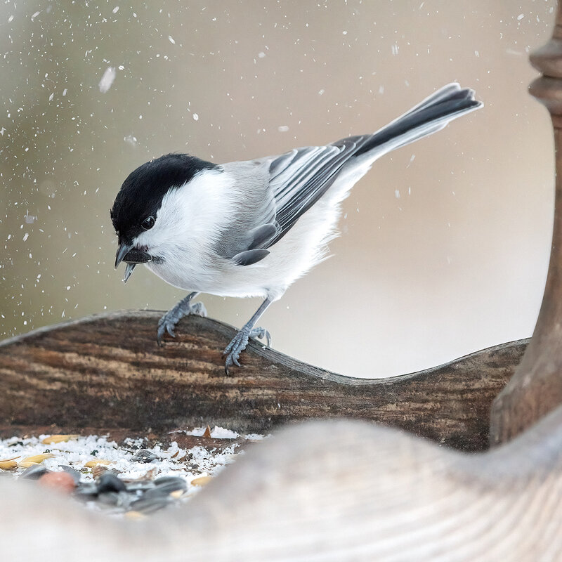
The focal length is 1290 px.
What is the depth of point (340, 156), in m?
0.39
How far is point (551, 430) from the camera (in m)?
0.21
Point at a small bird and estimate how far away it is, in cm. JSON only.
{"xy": [253, 214], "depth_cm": 37.7}
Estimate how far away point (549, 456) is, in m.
0.21
